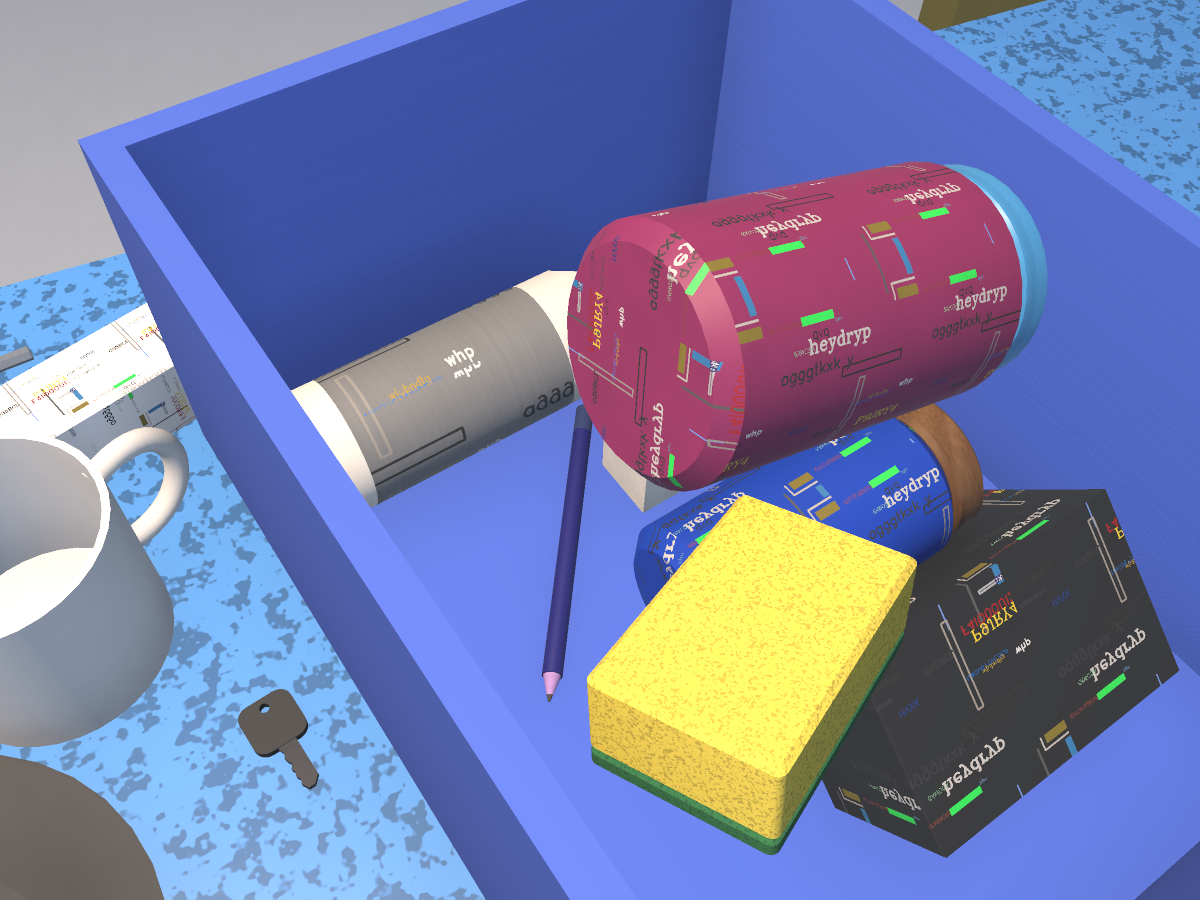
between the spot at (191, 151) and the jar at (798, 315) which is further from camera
spot at (191, 151)
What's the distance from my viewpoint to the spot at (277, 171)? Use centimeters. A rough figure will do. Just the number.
44
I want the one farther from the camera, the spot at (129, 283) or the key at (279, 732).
spot at (129, 283)
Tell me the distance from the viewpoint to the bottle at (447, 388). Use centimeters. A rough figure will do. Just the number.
48
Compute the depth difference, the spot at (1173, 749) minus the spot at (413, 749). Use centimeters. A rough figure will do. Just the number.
7
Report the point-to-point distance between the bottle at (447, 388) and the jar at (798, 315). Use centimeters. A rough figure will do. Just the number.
20
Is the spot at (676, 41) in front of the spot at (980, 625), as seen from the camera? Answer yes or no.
No
